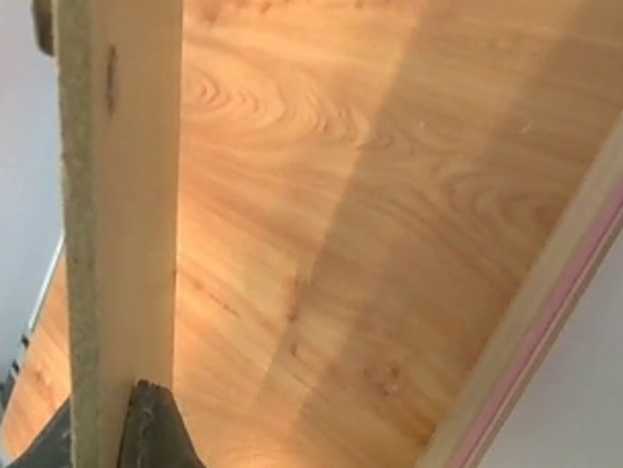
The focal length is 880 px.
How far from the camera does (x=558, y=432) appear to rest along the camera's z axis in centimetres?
37.3

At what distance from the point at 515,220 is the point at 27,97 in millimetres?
537

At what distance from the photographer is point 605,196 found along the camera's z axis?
36.5cm

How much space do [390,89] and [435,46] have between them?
0.034m

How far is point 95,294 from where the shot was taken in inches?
3.68

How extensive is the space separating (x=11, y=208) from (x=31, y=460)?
77.9 cm

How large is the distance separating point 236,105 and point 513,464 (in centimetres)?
31.9

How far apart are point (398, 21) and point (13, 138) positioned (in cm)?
44.6

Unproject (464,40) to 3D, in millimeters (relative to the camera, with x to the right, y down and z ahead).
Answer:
(72, -95, 466)

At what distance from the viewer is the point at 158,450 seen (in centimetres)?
10.5

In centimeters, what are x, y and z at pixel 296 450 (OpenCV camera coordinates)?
(-1.0, 11.9, 48.4)

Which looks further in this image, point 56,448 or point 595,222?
point 595,222

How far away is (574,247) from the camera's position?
1.209 feet

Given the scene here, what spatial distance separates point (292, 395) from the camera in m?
0.496

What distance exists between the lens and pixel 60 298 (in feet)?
2.490

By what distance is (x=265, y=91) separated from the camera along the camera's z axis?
585mm

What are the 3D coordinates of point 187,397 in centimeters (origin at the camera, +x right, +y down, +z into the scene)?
(-8.3, 10.8, 57.2)

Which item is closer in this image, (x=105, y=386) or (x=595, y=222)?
(x=105, y=386)

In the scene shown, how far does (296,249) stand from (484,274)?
13.6cm

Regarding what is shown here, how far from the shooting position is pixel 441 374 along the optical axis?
1.394 ft
